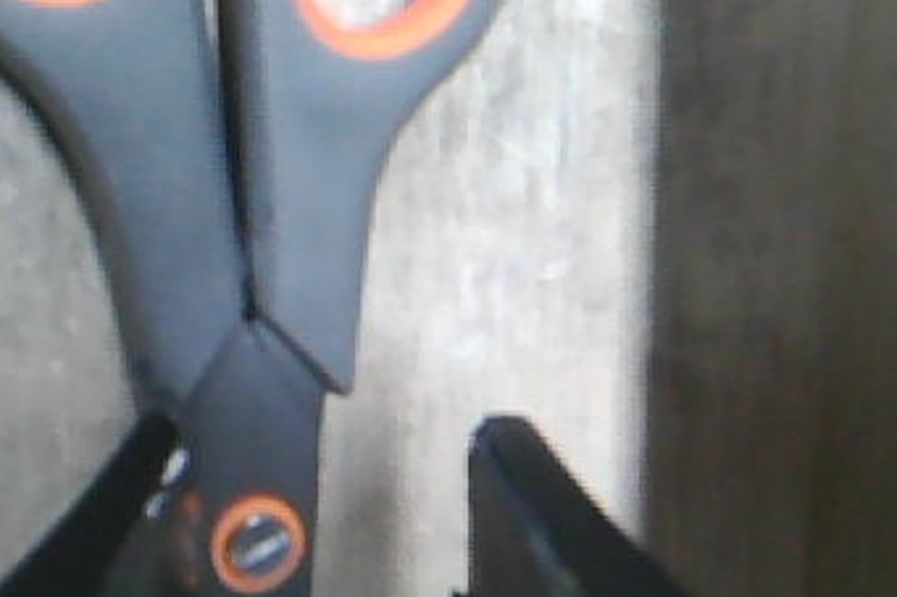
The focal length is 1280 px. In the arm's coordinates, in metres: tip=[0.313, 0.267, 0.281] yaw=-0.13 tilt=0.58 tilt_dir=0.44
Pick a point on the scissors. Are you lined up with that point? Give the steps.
Scissors: at (227, 214)
Where the gripper would land: (262, 445)
Gap right in the picture ≈ -0.003 m
Gap up in the picture ≈ 0.026 m
Picture right, in the arm's axes = (cos(yaw), sin(yaw)) = (cos(-0.13), sin(-0.13)) = (0.992, -0.130)
Picture up, in the arm's axes = (-sin(yaw), cos(yaw)) = (0.130, 0.992)
Move = gap right × picture right + gap up × picture up = -0.003 × (0.992, -0.130) + 0.026 × (0.130, 0.992) = (0.000, 0.026) m
Goal = tip + move = (0.313, 0.267) + (0.000, 0.026) = (0.313, 0.293) m
Length of the move = √(0.000² + 0.026²) = 0.026 m
Lined up (within 0.02 m)? 0.026 ≥ 0.02, so no
